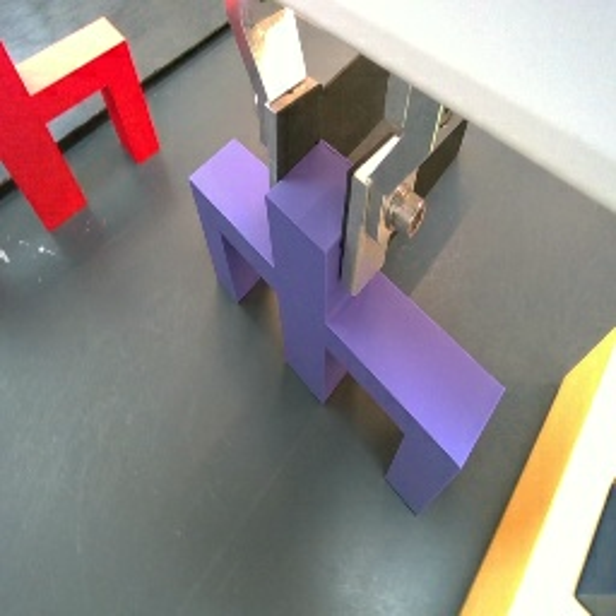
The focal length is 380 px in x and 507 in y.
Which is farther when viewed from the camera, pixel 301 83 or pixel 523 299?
pixel 523 299

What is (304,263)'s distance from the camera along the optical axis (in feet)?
0.520

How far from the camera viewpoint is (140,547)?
0.181m

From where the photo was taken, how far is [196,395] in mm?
212

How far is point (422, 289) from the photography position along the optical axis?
23.9 centimetres

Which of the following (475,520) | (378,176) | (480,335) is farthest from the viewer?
(480,335)

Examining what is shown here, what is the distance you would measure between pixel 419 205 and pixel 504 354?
5.23 inches

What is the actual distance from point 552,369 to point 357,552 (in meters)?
0.137

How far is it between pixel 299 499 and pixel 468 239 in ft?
0.557

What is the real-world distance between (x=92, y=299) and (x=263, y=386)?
12.1 cm

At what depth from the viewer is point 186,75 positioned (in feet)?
1.099

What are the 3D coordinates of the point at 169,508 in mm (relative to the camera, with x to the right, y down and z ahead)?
(-66, 75, 188)

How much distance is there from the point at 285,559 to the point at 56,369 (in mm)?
156

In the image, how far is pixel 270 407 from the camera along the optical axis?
209 mm

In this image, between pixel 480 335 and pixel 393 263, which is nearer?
pixel 480 335

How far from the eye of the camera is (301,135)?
0.158 metres

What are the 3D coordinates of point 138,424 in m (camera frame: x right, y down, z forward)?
(-0.089, 0.047, 0.206)

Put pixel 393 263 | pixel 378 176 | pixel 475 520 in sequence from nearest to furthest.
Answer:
1. pixel 378 176
2. pixel 475 520
3. pixel 393 263

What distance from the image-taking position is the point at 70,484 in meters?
0.194

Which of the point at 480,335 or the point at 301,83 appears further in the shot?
the point at 480,335

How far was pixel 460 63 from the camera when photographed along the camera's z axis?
0.207 feet

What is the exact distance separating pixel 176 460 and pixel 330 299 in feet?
0.348

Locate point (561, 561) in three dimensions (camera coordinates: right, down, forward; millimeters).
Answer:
(89, 64, 128)
